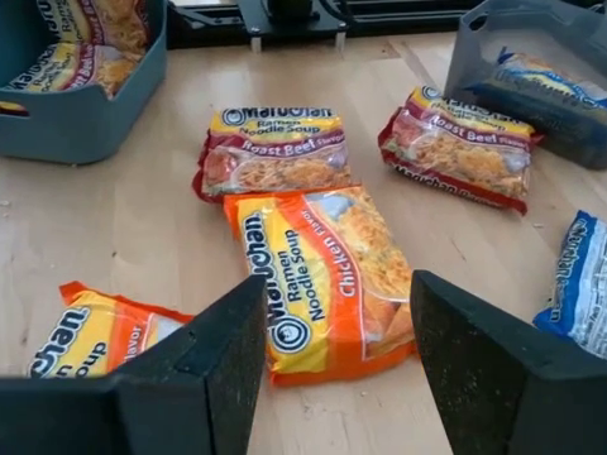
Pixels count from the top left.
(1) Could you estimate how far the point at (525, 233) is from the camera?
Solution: 33.2 centimetres
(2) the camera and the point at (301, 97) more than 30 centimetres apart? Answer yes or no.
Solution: yes
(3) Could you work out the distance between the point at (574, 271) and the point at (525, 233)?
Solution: 5.8 centimetres
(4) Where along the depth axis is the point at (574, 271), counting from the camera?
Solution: 28.0 centimetres
